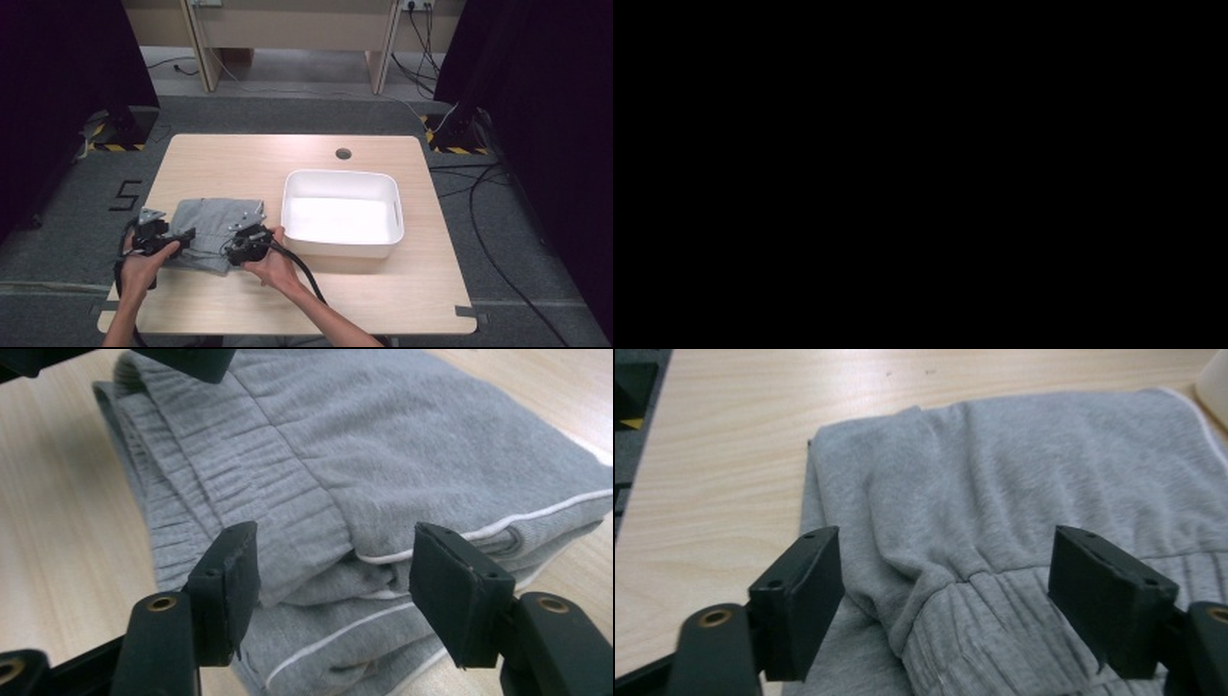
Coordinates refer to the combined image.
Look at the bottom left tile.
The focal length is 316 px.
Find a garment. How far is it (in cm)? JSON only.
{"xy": [404, 436], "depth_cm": 14.6}
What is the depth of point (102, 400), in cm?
20.7
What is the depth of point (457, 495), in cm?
12.7
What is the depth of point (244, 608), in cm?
8.1
